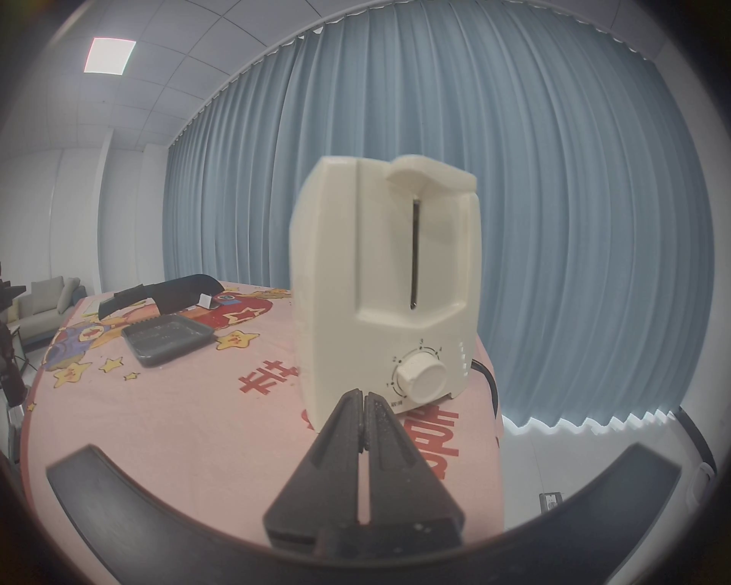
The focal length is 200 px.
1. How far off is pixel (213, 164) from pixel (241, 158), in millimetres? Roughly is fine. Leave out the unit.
566
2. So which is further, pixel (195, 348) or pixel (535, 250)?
pixel (535, 250)
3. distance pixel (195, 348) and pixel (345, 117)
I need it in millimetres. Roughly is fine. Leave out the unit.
1263
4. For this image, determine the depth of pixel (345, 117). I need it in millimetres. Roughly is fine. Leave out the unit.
881
